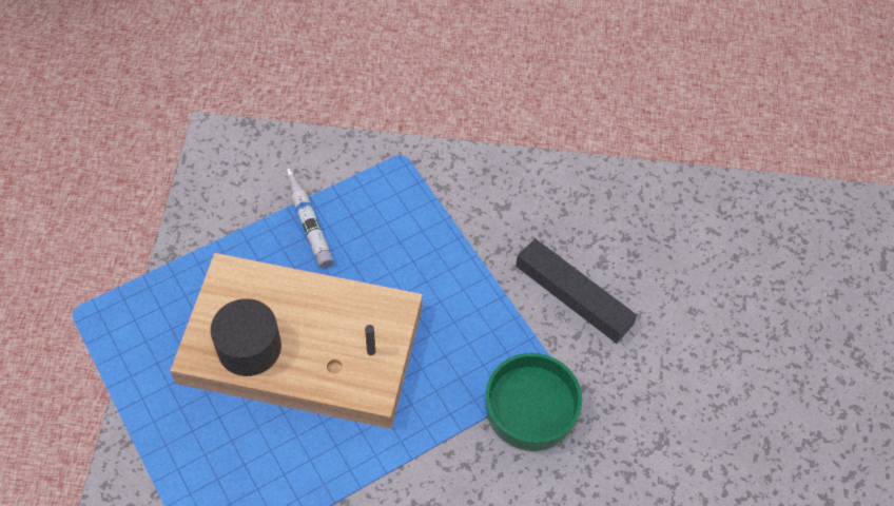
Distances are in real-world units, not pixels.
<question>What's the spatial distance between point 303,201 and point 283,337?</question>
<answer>5.9 in</answer>
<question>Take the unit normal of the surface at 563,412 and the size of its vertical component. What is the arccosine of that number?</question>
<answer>0 degrees</answer>
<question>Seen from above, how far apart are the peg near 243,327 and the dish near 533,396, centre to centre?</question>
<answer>9.7 in</answer>
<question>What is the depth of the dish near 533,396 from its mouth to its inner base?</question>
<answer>0.7 in</answer>
